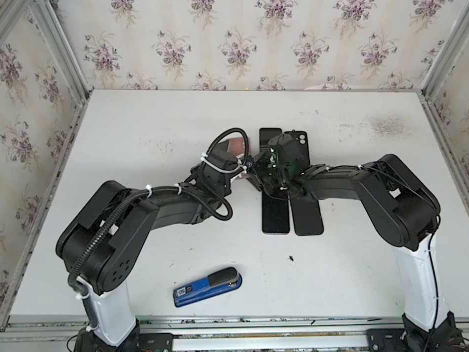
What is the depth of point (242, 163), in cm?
87.1
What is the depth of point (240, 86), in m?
1.261
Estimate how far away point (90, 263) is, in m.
0.474
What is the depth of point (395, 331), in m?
0.766
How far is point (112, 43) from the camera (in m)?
1.158
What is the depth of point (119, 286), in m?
0.506
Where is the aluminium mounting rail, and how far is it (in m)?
(306, 346), 0.758 m
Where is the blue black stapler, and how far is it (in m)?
(228, 278), 0.793 m
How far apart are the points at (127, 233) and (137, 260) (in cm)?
5.3
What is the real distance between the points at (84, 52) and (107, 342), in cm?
87.2
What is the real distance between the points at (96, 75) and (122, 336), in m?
0.857
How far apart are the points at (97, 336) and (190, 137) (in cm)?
58.4
